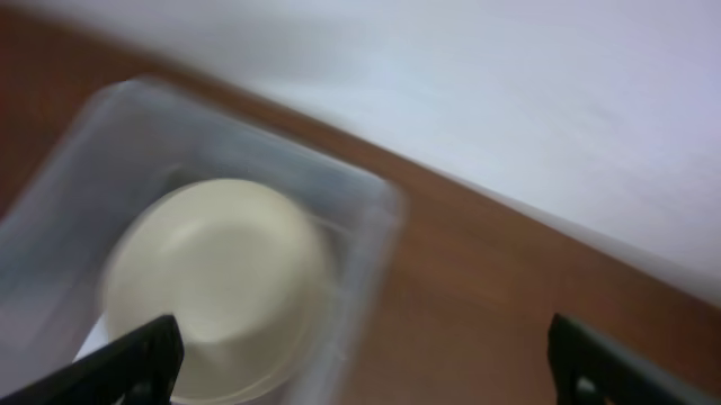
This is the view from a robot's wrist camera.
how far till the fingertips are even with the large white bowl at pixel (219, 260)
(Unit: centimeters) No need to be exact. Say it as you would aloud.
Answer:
twenty-six centimetres
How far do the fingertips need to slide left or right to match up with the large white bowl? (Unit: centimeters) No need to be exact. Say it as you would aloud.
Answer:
left fifteen centimetres
